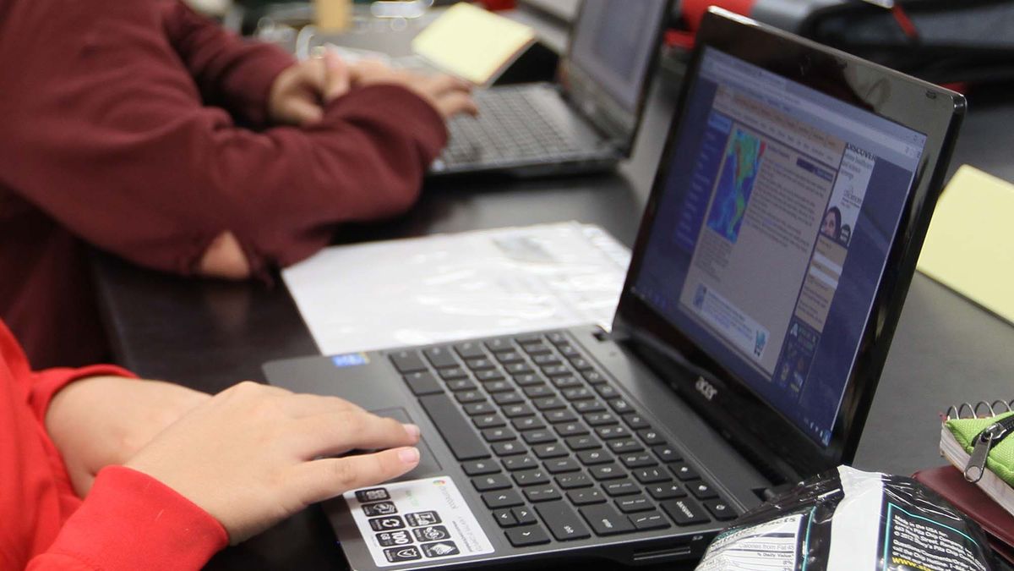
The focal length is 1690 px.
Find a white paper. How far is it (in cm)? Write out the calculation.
Pixel: (458, 286)
Edges: (297, 301), (625, 271)
Apparent size = √((625 - 297)² + (301 - 271)²) = 329 px
Real size ≈ 20.7 cm
Depth = focal length · real size / apparent size = 1690 · 20.7 / 329 = 106.3 cm
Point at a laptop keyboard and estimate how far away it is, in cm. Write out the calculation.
Pixel: (553, 442)
Edges: (389, 354), (732, 518)
Apparent size = √((732 - 389)² + (518 - 354)²) = 380 px
Real size ≈ 18.9 cm
Depth = focal length · real size / apparent size = 1690 · 18.9 / 380 = 84.1 cm
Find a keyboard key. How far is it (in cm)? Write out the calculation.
Pixel: (453, 428)
Edges: (427, 395), (478, 458)
Apparent size = √((478 - 427)² + (458 - 395)²) = 81 px
Real size ≈ 4.1 cm
Depth = focal length · real size / apparent size = 1690 · 4.1 / 81 = 85.5 cm
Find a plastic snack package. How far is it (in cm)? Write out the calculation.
Pixel: (853, 529)
Edges: (715, 537), (978, 527)
Apparent size = √((978 - 715)² + (537 - 527)²) = 263 px
Real size ≈ 10.4 cm
Depth = focal length · real size / apparent size = 1690 · 10.4 / 263 = 66.8 cm
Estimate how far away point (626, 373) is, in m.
0.91
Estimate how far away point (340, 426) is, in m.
0.81
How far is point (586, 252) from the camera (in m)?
1.12
